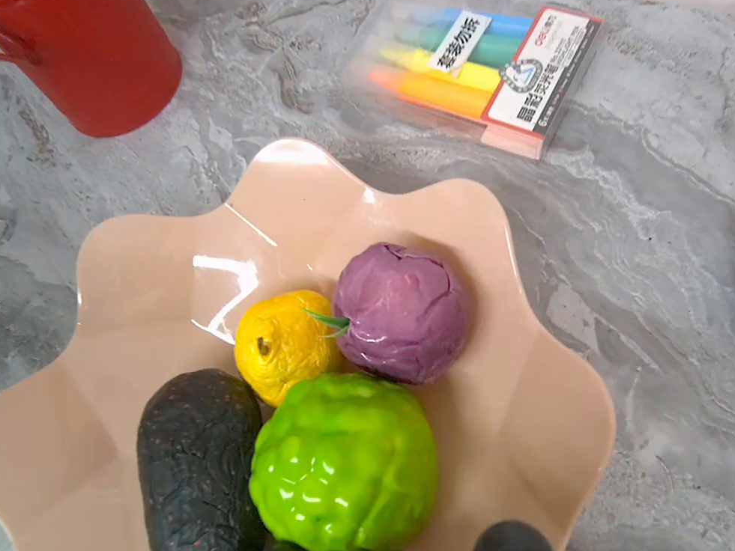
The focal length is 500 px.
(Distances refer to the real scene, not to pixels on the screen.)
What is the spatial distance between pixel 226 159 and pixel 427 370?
22.0 centimetres

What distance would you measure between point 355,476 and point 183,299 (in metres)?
0.140

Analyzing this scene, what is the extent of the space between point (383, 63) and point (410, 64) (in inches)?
0.69

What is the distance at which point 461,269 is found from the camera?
0.733ft

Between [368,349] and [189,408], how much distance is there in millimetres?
76

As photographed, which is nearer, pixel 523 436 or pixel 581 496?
pixel 581 496

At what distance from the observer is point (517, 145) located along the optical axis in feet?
0.972

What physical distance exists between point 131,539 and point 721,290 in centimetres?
29.9

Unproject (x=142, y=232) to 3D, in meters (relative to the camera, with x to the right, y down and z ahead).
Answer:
(-0.106, -0.018, 0.254)

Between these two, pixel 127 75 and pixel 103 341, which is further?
pixel 127 75

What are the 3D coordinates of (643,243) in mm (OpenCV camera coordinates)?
(146, -15, 259)

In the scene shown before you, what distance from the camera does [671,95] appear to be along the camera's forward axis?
11.70 inches

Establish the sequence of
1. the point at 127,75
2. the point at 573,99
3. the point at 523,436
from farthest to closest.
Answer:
the point at 127,75 → the point at 573,99 → the point at 523,436

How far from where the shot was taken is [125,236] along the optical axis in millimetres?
252

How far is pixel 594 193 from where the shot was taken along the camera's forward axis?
0.279 m

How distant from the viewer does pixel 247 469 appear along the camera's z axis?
20.7 cm

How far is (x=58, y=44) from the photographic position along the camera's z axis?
32.6cm

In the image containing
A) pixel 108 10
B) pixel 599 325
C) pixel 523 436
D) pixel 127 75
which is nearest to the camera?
pixel 523 436

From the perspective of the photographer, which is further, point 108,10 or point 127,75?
point 127,75

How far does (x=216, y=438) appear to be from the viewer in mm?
204

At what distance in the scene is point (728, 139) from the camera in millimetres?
276

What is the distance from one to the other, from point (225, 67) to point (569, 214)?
264mm

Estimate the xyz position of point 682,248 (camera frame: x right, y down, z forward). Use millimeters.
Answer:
(164, -12, 253)
